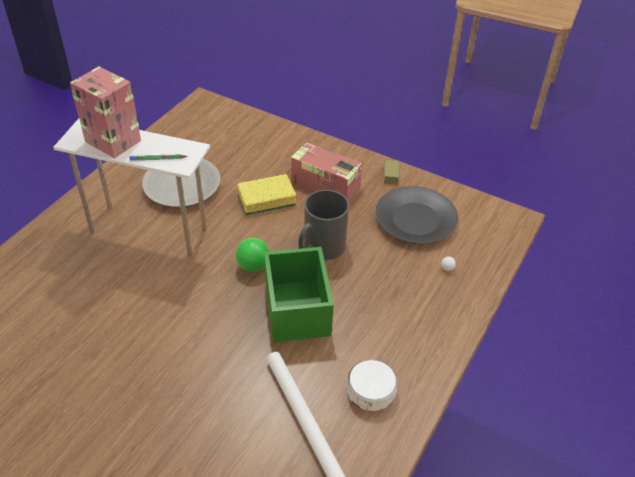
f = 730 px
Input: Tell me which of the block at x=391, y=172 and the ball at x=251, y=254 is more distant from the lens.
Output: block
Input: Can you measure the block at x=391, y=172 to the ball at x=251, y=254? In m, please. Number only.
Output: 0.42
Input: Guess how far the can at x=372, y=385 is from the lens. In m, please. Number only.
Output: 1.22
